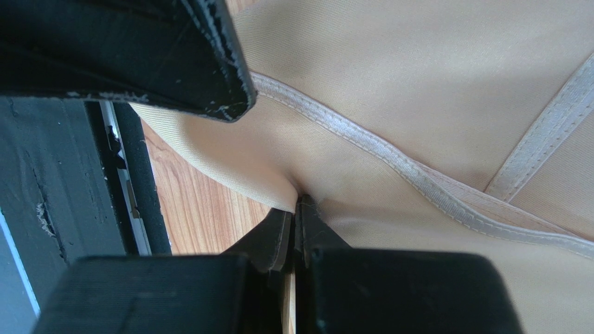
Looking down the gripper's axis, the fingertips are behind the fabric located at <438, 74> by 2.1 centimetres.
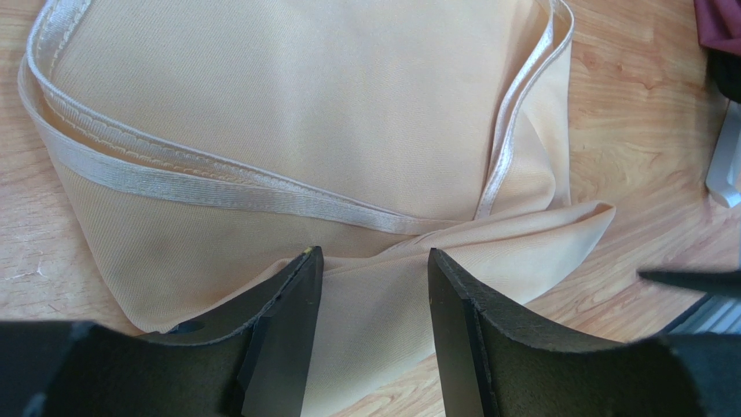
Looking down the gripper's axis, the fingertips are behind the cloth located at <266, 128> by 3.4 centimetres.
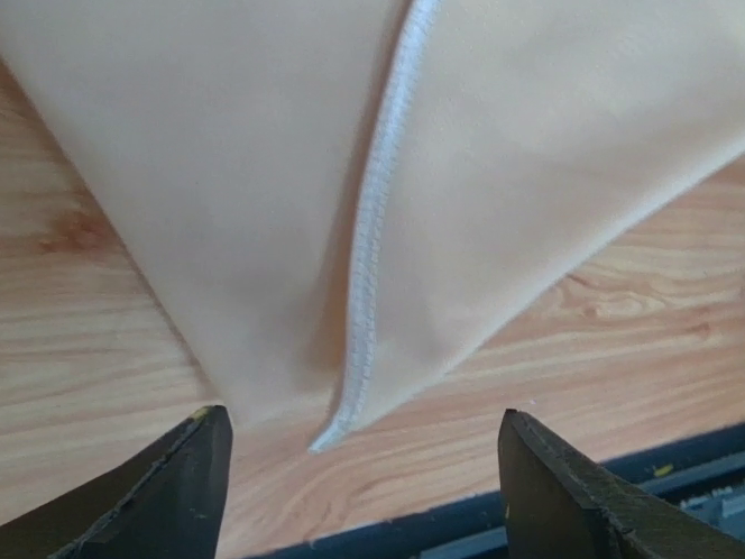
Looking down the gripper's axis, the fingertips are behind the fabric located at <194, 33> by 8.5 centimetres.
